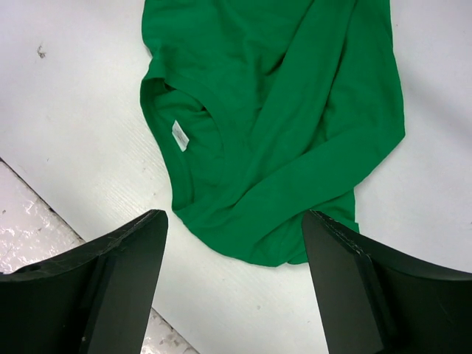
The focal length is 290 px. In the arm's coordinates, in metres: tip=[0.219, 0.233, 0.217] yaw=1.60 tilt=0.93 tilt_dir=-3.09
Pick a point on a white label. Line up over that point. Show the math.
White label: pixel (181, 138)
Going straight down, the gripper lands at: (241, 205)
Offset right in the image ≈ -0.075 m
Offset up in the image ≈ 0.084 m
Image right, in the arm's axes = (cos(yaw), sin(yaw)) = (cos(1.60), sin(1.60)) = (-0.029, 1.000)
Image up, in the arm's axes = (-sin(yaw), cos(yaw)) = (-1.000, -0.029)
Move = offset right * image right + offset up * image up = -0.075 * (-0.029, 1.000) + 0.084 * (-1.000, -0.029) = (-0.082, -0.077) m
Target = tip + move = (0.219, 0.233) + (-0.082, -0.077) = (0.137, 0.156) m
Distance to move = sqrt((-0.082)^2 + (-0.077)^2) = 0.112 m
Lined up before the move (within 0.02 m)? 0.112 >= 0.02, so no
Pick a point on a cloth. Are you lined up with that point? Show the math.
Cloth: pixel (273, 101)
Going straight down, the gripper lands at: (241, 205)
Offset right in the image ≈ 0.040 m
Offset up in the image ≈ 0.123 m
Image right, in the arm's axes = (cos(yaw), sin(yaw)) = (cos(1.60), sin(1.60)) = (-0.029, 1.000)
Image up, in the arm's axes = (-sin(yaw), cos(yaw)) = (-1.000, -0.029)
Move = offset right * image right + offset up * image up = 0.040 * (-0.029, 1.000) + 0.123 * (-1.000, -0.029) = (-0.124, 0.036) m
Target = tip + move = (0.219, 0.233) + (-0.124, 0.036) = (0.095, 0.269) m
Distance to move = sqrt((-0.124)^2 + 0.036^2) = 0.129 m
Lined up (within 0.02 m)? 0.129 >= 0.02, so no
